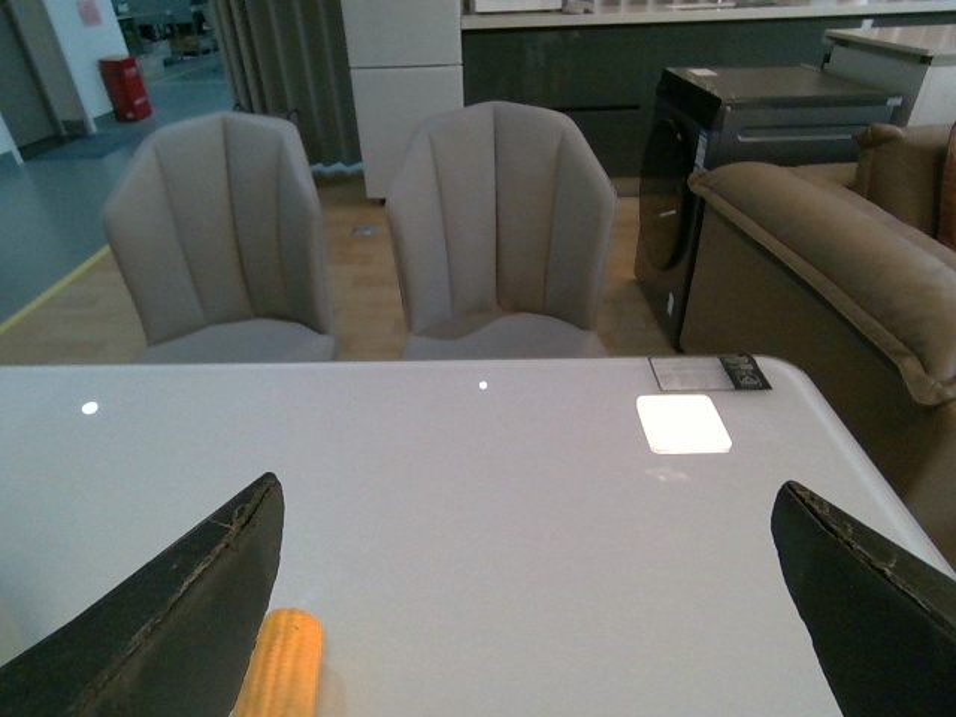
In the image from the wrist camera, what shift lines the gripper up on the corn?
Answer: left by 5.2 inches, down by 11.3 inches
In gripper-forward terms, how far away is the corn from the tips?
Answer: 5.6 inches
